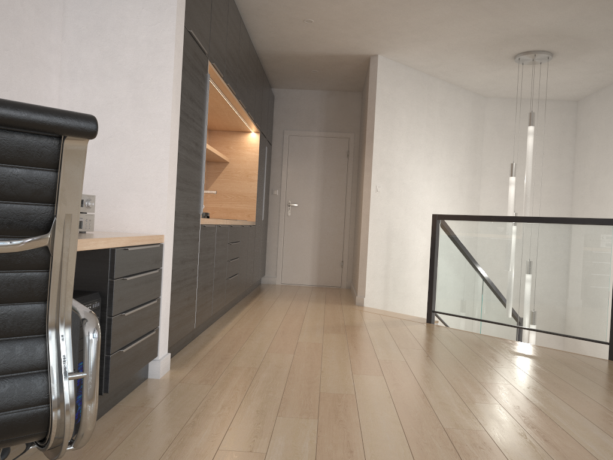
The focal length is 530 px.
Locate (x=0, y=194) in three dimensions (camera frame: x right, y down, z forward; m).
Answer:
(-0.46, -0.05, 0.80)

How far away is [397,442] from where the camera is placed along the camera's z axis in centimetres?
210

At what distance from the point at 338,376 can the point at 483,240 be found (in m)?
2.16

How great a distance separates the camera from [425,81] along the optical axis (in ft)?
20.6

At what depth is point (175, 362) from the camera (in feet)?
10.2

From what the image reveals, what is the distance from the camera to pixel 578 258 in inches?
156

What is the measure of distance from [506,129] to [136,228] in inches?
231

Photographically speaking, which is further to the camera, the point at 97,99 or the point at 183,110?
the point at 183,110

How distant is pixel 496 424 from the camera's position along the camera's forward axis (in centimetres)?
235

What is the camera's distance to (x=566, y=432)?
230cm

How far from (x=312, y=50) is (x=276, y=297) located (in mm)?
2733

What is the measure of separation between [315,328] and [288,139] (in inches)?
144

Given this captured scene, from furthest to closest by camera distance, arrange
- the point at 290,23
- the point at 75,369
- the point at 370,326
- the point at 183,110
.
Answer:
the point at 290,23, the point at 370,326, the point at 183,110, the point at 75,369

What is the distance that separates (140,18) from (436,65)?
400 cm

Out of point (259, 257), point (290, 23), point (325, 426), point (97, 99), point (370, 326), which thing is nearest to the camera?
point (325, 426)

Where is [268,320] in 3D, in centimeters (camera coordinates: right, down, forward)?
(-33, 78, 460)

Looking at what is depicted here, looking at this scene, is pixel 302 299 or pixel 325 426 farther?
pixel 302 299

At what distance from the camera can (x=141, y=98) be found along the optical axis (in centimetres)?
277

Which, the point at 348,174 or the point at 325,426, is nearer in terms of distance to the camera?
the point at 325,426

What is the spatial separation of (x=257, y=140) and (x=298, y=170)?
4.29 feet

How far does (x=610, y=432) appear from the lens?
7.64 feet

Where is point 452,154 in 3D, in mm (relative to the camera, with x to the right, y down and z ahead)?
(1844, -950, 6714)

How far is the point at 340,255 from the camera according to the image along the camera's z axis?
24.0 feet
